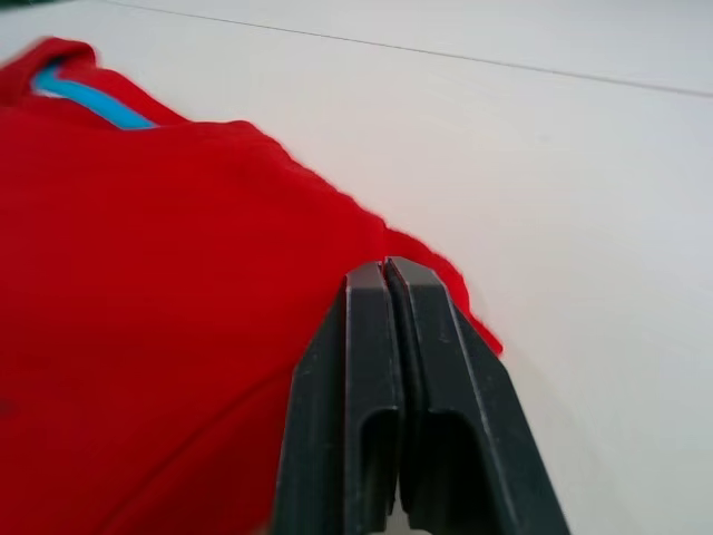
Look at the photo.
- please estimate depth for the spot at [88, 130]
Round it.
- The estimated depth of the spot at [88, 130] from the camera is 7 in.
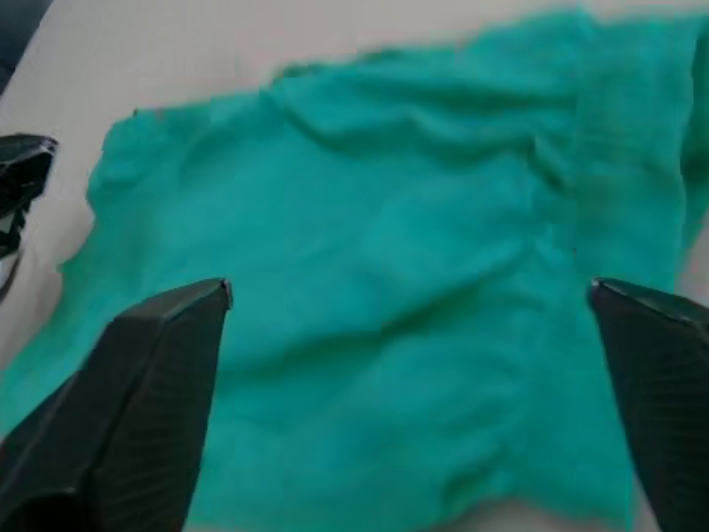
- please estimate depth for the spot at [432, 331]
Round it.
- The estimated depth of the spot at [432, 331] from the camera is 7 in.
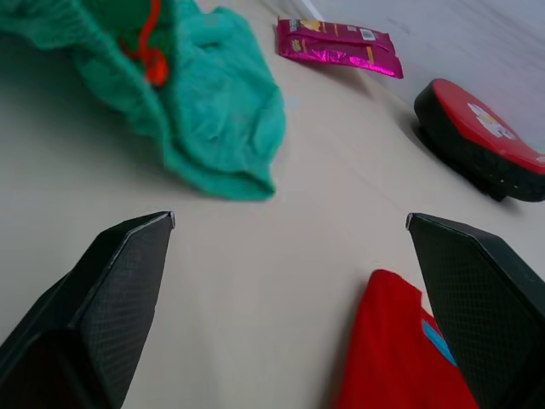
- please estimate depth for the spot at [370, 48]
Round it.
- The estimated depth of the spot at [370, 48] from the camera is 21 in.
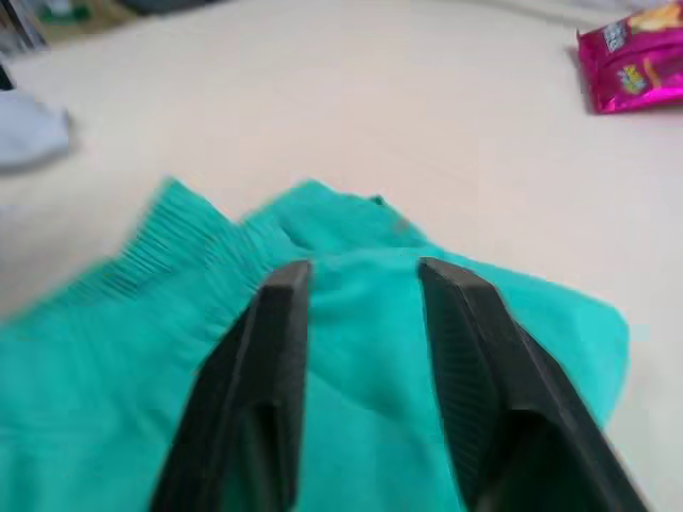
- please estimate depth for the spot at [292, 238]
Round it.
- The estimated depth of the spot at [292, 238] from the camera is 9 in.
